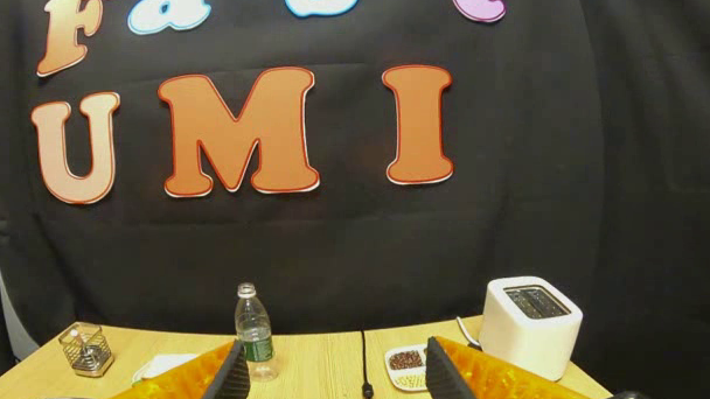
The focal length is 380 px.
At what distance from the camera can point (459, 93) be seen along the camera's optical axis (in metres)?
0.776

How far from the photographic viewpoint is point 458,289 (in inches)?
33.10

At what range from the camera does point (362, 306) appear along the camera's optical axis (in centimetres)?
82.4

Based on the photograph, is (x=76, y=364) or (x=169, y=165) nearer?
(x=76, y=364)

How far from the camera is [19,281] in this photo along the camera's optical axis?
2.285ft

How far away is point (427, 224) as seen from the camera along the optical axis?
2.654 feet

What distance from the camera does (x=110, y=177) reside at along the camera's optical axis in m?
0.728

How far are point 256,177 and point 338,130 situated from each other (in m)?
0.205

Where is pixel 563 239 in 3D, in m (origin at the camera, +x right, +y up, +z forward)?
(0.538, -0.122, 0.849)

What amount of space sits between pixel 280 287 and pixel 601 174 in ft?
2.875

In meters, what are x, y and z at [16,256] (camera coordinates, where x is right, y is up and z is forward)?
(-0.916, -0.195, 0.692)

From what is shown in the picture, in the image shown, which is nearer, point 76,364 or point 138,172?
point 76,364

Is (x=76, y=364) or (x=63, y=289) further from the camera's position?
(x=63, y=289)

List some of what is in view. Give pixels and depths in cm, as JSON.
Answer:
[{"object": "small dish", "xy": [406, 366], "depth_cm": 59.6}]

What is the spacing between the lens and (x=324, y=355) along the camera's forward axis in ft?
2.210

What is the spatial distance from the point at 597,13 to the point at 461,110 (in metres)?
0.574

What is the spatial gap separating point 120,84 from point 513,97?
0.916 meters

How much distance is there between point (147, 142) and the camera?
0.725 metres
